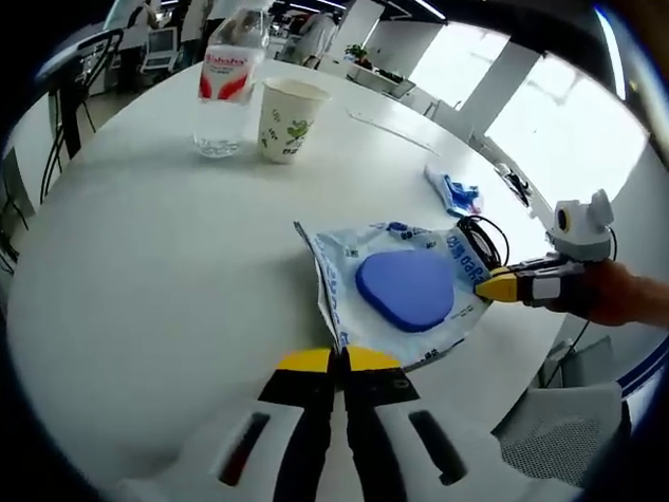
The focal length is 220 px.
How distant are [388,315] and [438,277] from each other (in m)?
0.07

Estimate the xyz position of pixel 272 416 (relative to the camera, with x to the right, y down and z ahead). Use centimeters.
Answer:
(-2.0, 5.2, 5.4)

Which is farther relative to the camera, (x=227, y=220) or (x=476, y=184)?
(x=476, y=184)

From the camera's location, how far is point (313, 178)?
0.23 meters

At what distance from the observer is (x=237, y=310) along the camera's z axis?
0.12m

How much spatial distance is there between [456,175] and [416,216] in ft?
1.06

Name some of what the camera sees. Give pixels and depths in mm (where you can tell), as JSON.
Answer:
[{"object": "paper cup", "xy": [287, 121], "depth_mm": 176}, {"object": "coiled black cable", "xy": [483, 238]}, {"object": "white round table", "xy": [153, 272], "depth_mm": 111}, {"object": "clear water bottle", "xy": [227, 90]}, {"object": "small blue wrapped pack", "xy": [452, 191], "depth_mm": 337}]

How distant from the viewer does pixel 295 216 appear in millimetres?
187

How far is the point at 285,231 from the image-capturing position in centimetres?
17.4

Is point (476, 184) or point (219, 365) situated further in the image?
point (476, 184)

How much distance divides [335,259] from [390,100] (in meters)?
0.98

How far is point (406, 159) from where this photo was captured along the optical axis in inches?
15.07

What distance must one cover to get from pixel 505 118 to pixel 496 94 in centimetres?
42.1

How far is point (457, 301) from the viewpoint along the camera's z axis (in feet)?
0.62

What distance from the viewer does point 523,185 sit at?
1.20 m

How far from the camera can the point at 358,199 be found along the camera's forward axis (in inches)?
9.37

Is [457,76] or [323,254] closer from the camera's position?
[323,254]

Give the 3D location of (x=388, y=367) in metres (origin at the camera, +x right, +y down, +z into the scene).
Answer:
(0.023, 0.051, 0.086)
